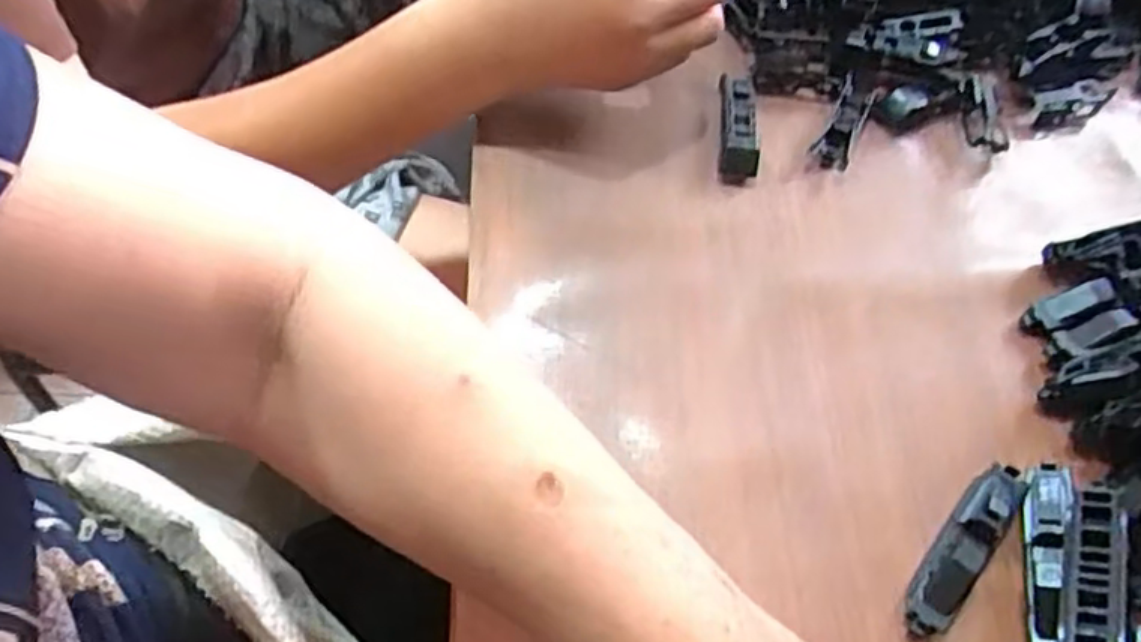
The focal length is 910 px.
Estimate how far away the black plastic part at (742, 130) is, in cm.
45.5
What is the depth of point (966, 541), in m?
0.345
